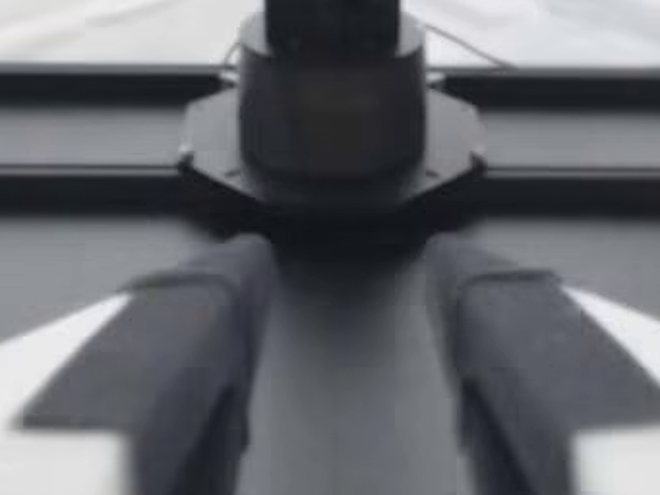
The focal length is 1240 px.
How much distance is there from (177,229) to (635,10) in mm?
534

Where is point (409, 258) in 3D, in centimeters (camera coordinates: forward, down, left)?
(71.4, 0.6, -4.6)

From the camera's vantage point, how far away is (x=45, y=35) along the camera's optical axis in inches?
39.68

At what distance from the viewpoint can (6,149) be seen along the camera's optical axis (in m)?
0.823

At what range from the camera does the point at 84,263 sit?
703mm

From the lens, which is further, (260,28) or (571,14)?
(571,14)

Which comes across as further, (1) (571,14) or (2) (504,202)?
(1) (571,14)

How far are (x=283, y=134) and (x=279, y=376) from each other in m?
0.153

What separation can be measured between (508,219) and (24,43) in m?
0.452

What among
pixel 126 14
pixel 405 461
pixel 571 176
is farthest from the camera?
pixel 126 14

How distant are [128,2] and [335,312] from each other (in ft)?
1.659

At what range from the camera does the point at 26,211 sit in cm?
75.0

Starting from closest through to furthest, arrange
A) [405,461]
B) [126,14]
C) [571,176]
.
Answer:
[405,461] → [571,176] → [126,14]

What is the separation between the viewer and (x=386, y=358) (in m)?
0.632

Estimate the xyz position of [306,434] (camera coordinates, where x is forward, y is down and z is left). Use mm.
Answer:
(581, 87, 11)

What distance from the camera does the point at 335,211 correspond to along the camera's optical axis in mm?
703

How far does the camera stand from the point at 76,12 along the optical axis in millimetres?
1052

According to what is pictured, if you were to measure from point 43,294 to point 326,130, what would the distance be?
0.588 ft

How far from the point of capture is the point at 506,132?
85.7cm

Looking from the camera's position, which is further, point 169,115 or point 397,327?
point 169,115

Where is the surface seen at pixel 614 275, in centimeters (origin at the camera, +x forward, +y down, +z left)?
(70.5, 1.6, -16.3)

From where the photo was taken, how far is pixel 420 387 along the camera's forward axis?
61.3cm

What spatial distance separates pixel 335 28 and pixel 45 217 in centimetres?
21.5
